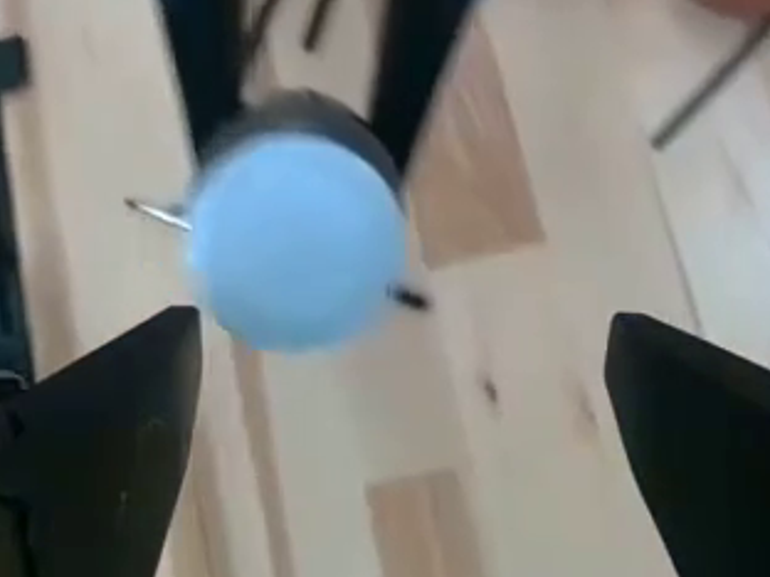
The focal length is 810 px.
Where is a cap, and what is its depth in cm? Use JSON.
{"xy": [292, 240], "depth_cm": 9.5}
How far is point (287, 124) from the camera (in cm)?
10.3
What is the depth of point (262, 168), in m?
0.094
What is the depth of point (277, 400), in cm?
32.3
